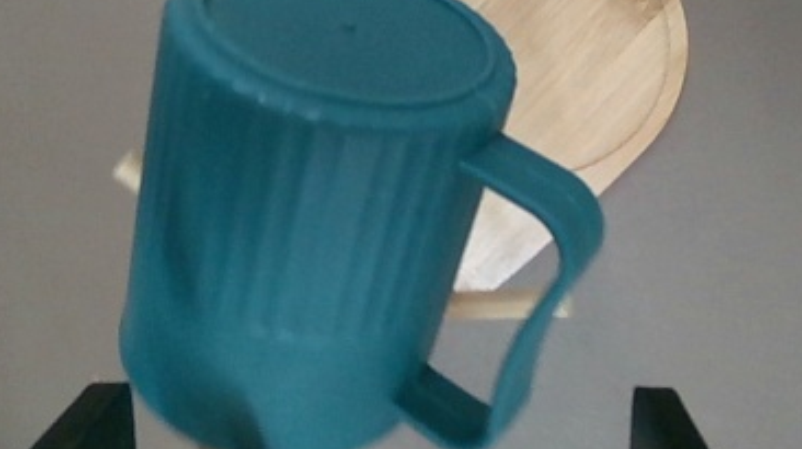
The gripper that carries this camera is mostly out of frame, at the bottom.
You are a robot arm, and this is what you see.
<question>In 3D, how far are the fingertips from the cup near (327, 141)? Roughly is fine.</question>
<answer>Estimated at 6 cm.</answer>
